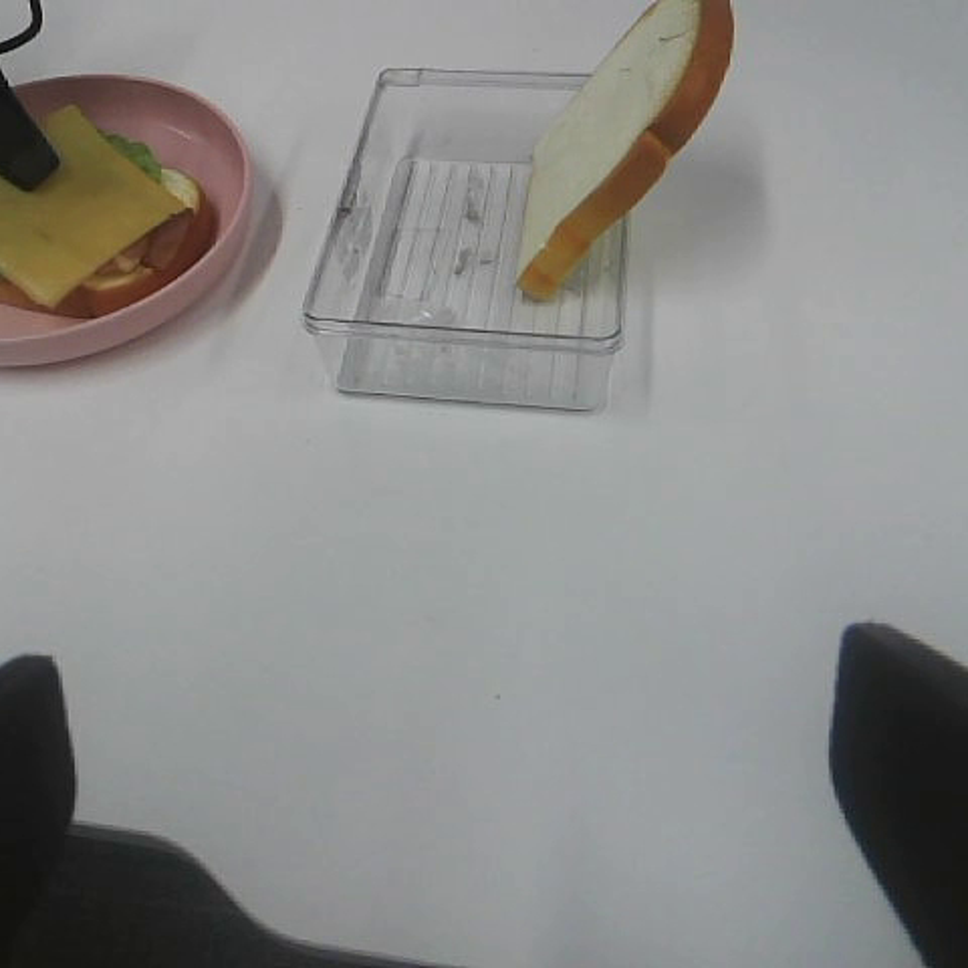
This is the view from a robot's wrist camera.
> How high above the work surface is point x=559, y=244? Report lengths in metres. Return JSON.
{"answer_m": 0.035}
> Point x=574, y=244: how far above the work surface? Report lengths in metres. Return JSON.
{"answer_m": 0.036}
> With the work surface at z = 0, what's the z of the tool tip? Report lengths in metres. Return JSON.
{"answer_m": 0.222}
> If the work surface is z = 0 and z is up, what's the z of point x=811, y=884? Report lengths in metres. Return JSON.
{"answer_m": 0.000}
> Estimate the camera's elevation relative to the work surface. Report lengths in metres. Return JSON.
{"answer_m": 0.336}
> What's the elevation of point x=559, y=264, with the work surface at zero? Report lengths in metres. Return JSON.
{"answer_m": 0.025}
